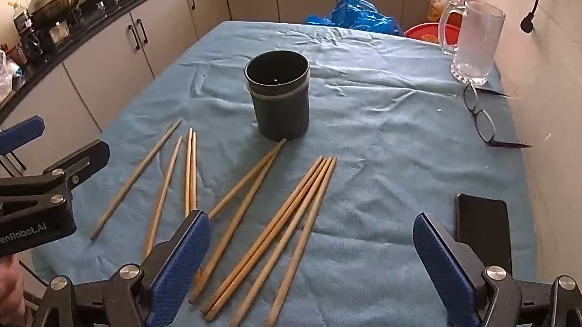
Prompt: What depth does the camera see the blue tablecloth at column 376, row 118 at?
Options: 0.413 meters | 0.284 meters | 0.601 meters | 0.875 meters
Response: 0.413 meters

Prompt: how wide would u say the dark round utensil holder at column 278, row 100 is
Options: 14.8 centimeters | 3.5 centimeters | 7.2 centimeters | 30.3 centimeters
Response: 7.2 centimeters

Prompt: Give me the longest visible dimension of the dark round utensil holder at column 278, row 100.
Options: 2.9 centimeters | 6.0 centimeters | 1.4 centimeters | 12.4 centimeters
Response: 12.4 centimeters

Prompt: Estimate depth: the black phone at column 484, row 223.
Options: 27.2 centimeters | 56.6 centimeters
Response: 27.2 centimeters

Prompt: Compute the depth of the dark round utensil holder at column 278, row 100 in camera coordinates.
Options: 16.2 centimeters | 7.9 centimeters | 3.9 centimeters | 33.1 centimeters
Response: 33.1 centimeters

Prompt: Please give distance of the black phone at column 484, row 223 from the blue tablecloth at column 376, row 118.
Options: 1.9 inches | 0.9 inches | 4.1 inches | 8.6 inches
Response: 8.6 inches

